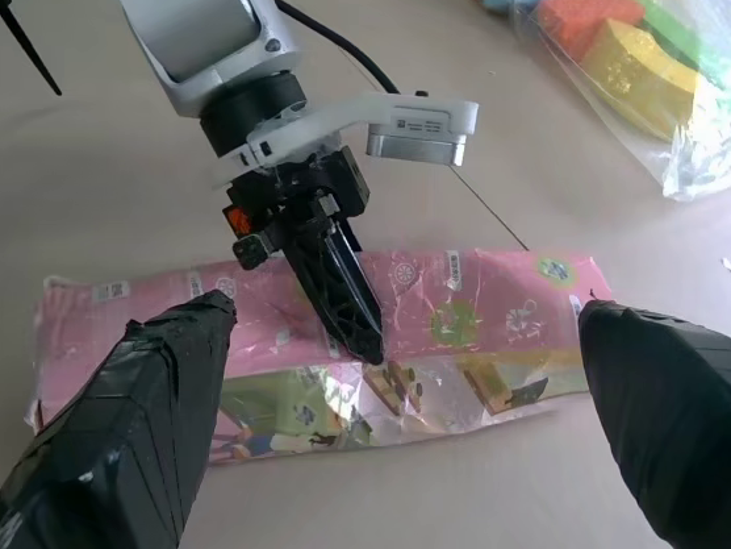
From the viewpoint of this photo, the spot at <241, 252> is 21.8 cm away.
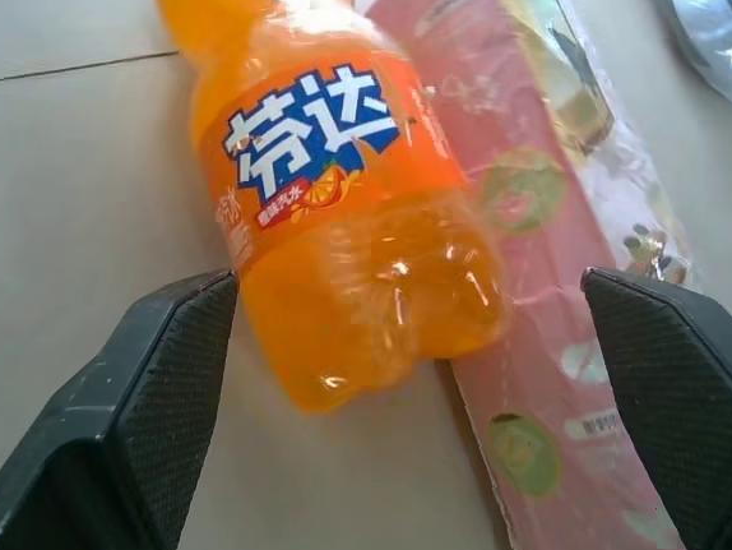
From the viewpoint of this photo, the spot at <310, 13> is 12.8 cm away.
